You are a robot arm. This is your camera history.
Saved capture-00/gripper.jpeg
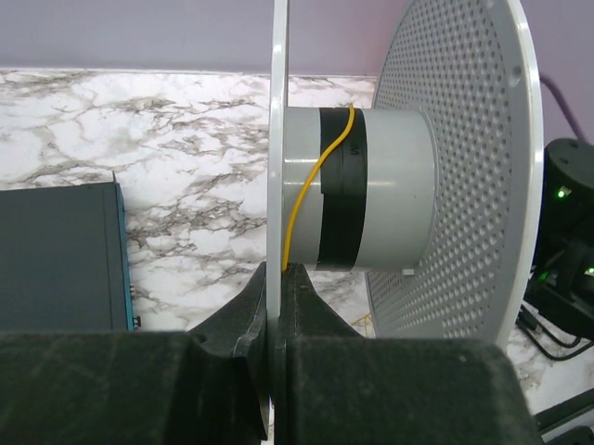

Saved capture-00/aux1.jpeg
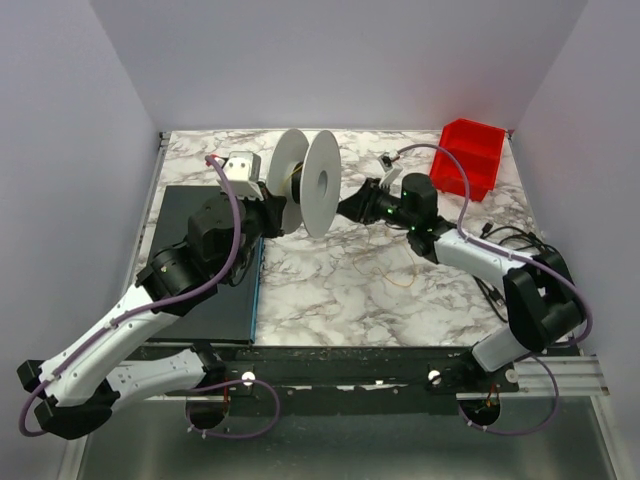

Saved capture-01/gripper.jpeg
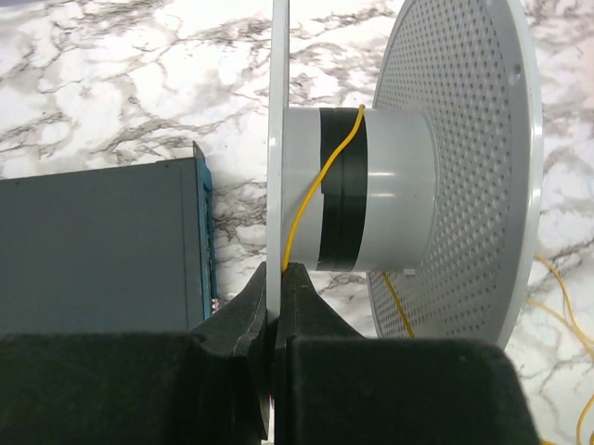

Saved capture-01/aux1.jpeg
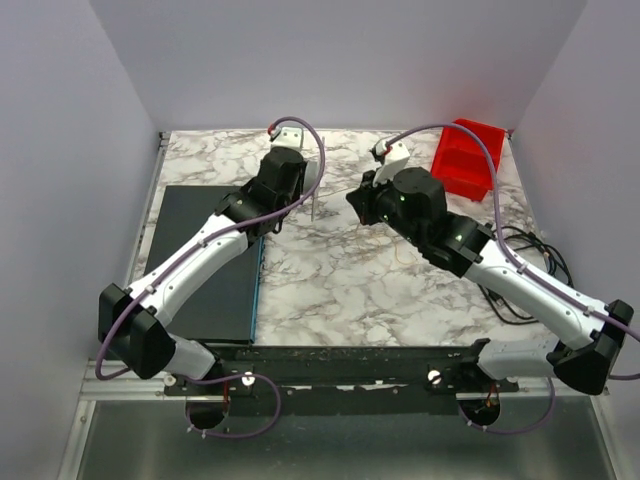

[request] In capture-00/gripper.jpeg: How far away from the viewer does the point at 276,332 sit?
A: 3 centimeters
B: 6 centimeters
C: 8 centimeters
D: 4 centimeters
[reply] C
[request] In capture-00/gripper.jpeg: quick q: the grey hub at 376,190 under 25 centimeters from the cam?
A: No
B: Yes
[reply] B
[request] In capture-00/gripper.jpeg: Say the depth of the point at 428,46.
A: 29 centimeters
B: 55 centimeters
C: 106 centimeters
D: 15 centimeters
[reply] D
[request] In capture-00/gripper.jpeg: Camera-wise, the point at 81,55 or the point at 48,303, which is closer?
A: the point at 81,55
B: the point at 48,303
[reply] B
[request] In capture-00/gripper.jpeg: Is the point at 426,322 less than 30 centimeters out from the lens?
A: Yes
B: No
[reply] A
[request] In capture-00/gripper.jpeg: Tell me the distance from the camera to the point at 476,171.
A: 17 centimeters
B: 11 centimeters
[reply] B
